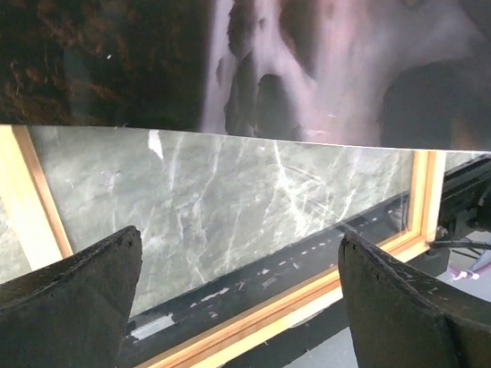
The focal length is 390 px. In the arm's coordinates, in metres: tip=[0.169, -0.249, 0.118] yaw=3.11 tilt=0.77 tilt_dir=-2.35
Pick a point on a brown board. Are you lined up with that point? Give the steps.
Brown board: at (30, 66)
Going straight down, the gripper lands at: (148, 167)
Offset right in the image: about -0.055 m
Offset up in the image: about 0.060 m
Image right, in the arm's axes = (cos(yaw), sin(yaw)) = (cos(3.11), sin(3.11)) = (-1.000, 0.032)
Image up, in the arm's axes = (-sin(yaw), cos(yaw)) = (-0.032, -1.000)
Move = offset right * image right + offset up * image up = -0.055 * (-1.000, 0.032) + 0.060 * (-0.032, -1.000) = (0.053, -0.062) m
Target = tip + move = (0.169, -0.249) + (0.053, -0.062) = (0.222, -0.311) m
Distance to move = sqrt(0.053^2 + (-0.062)^2) = 0.082 m
Lined up (within 0.02 m)? 0.082 >= 0.02, so no
